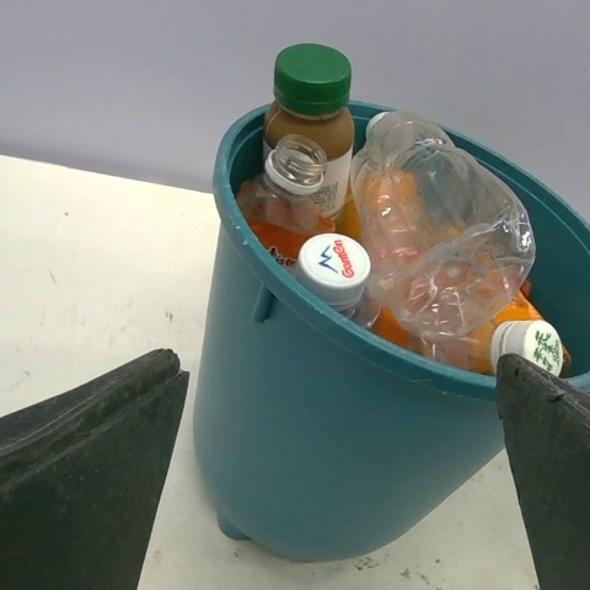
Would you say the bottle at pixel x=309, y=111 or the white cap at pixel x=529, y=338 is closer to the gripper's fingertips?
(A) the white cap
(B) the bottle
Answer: A
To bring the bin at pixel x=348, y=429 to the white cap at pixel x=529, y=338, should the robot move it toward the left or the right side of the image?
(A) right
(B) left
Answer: A
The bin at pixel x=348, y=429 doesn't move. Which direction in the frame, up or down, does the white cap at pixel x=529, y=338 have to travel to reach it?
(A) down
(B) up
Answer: A
